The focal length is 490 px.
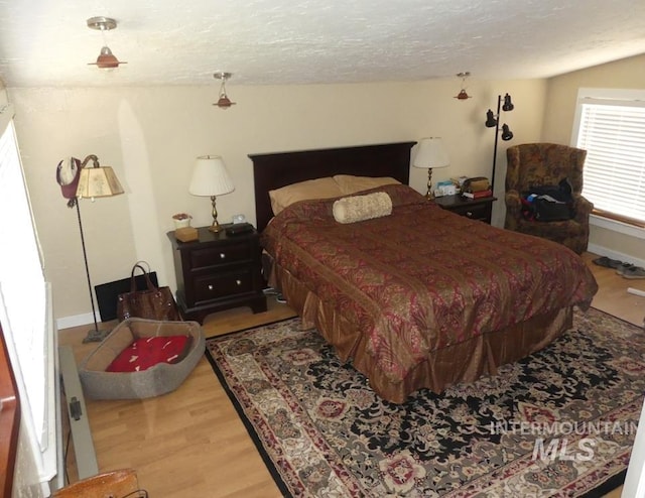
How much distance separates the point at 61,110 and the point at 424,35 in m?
2.49

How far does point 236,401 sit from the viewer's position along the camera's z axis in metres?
2.91

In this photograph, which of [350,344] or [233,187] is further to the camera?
[233,187]

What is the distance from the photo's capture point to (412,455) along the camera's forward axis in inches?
97.4

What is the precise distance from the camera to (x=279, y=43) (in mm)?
2598

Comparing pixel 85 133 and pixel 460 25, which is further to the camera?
pixel 85 133

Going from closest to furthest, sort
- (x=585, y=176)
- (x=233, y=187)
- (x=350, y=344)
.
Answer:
(x=350, y=344)
(x=233, y=187)
(x=585, y=176)

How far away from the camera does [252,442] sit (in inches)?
102

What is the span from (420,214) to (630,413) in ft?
6.81

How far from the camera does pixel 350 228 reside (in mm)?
3809

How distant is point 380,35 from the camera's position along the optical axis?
2672 millimetres

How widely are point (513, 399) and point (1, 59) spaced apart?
10.6ft

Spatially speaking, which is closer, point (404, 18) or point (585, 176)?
point (404, 18)

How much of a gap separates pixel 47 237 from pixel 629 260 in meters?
5.20

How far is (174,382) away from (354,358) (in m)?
1.10

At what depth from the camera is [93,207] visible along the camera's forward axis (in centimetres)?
369

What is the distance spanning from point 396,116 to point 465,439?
3069 millimetres

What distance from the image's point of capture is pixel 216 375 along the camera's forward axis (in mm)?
3176

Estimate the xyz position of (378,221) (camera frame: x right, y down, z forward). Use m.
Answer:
(0.45, -0.22, 3.98)

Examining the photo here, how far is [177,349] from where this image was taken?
323 centimetres

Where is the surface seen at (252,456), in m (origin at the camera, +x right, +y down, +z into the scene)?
(-0.35, 1.05, 2.49)

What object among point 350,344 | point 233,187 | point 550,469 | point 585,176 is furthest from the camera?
point 585,176

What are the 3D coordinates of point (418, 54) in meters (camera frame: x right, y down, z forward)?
(0.65, -1.31, 3.33)
